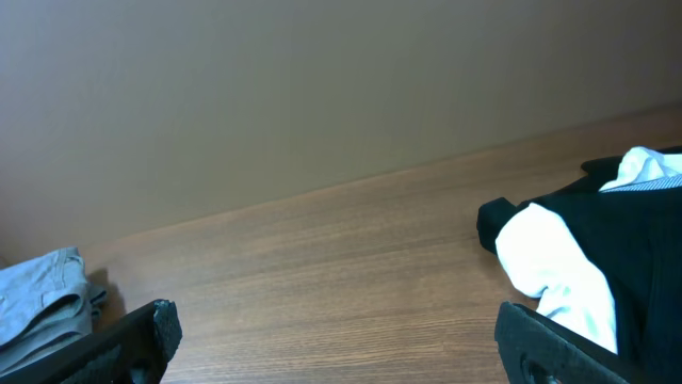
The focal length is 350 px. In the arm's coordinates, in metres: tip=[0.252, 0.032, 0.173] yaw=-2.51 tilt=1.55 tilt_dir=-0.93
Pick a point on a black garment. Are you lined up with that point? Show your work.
Black garment: at (623, 224)
Going straight down, the gripper lands: below the picture
Error right in the picture ≈ 0.225 m
Error up in the picture ≈ 0.207 m
Picture right, in the arm's axes = (cos(yaw), sin(yaw)) = (cos(-2.51), sin(-2.51)) = (-0.807, -0.590)
Picture up, in the arm's axes = (-sin(yaw), cos(yaw)) = (0.590, -0.807)
Move = error right × picture right + error up × picture up = 0.225 × (-0.807, -0.590) + 0.207 × (0.590, -0.807) = (-0.059, -0.300) m
Goal = tip + move = (0.252, 0.032) + (-0.059, -0.300) = (0.193, -0.268) m
Length of the move = √((-0.059)² + (-0.300)²) = 0.306 m
Lined up (within 0.02 m)? 0.306 ≥ 0.02, so no
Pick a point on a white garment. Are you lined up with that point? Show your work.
White garment: at (552, 273)
Going straight down, the gripper lands: below the picture
Error right in the picture ≈ 0.133 m
Error up in the picture ≈ 0.157 m
Picture right, in the arm's axes = (cos(yaw), sin(yaw)) = (cos(-2.51), sin(-2.51)) = (-0.807, -0.590)
Picture up, in the arm's axes = (-sin(yaw), cos(yaw)) = (0.590, -0.807)
Move = error right × picture right + error up × picture up = 0.133 × (-0.807, -0.590) + 0.157 × (0.590, -0.807) = (-0.015, -0.205) m
Goal = tip + move = (0.252, 0.032) + (-0.015, -0.205) = (0.237, -0.173) m
Length of the move = √((-0.015)² + (-0.205)²) = 0.206 m
Lined up (within 0.02 m)? 0.206 ≥ 0.02, so no
